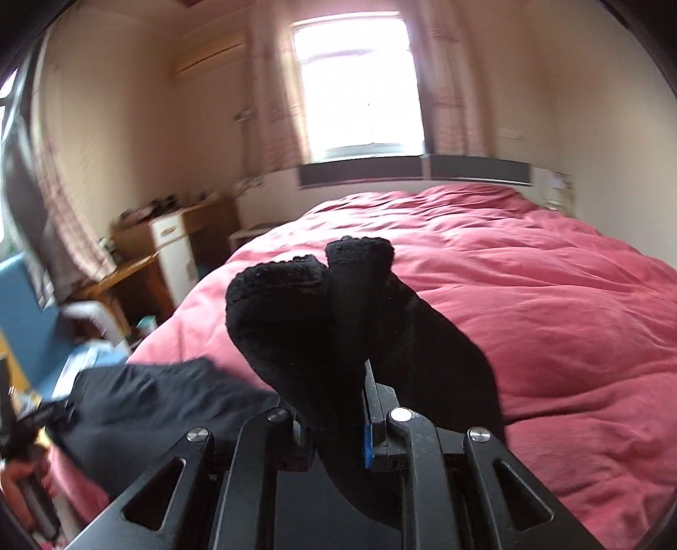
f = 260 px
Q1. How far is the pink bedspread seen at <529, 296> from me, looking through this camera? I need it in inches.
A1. roughly 12.6 in

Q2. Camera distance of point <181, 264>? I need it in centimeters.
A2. roughly 154.0 cm

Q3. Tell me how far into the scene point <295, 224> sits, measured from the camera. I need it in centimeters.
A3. roughly 105.9 cm

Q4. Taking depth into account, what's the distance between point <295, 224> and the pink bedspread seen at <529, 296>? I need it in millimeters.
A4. roughly 921 mm

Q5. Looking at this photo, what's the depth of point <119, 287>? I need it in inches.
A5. roughly 48.2 in

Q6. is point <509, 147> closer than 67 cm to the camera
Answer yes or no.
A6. no

